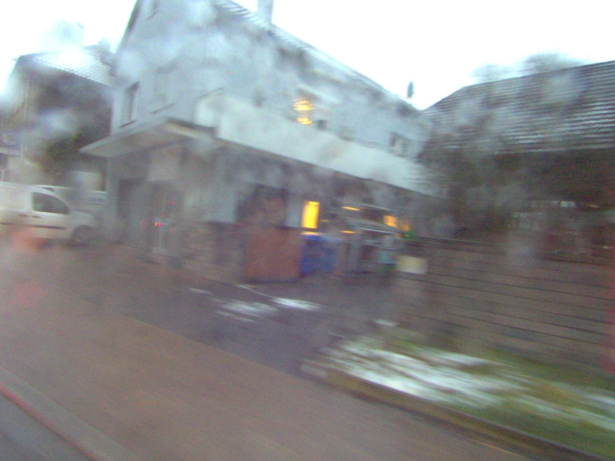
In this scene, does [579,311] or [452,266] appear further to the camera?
[452,266]

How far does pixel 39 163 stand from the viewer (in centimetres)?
1895

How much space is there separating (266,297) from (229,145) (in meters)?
3.90

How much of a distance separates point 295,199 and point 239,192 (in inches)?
84.1

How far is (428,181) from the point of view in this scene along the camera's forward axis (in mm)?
6297

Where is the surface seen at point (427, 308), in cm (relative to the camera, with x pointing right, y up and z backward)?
(184, -115, -589)

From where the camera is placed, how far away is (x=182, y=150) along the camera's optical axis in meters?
9.87

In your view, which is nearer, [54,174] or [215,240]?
[215,240]

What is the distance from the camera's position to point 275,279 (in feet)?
31.9

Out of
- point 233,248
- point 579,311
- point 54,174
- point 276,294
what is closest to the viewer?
point 579,311

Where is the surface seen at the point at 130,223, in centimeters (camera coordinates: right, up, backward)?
(-646, 26, -1351)

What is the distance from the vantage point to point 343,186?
13422 millimetres

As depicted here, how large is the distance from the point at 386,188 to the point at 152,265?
27.5ft

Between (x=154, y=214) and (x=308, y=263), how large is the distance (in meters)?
4.85

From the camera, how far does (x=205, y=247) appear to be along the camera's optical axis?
30.1 feet

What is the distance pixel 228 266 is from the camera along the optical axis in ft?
28.4

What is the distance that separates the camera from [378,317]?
285 inches

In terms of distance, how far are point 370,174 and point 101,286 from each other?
8645mm

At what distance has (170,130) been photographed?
27.1 feet

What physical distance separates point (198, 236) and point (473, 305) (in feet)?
21.2

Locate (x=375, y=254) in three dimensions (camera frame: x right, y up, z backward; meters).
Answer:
(2.45, -0.85, -13.81)

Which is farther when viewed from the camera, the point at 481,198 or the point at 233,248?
the point at 233,248

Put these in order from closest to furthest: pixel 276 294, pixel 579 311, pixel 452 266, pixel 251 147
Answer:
pixel 579 311, pixel 452 266, pixel 276 294, pixel 251 147
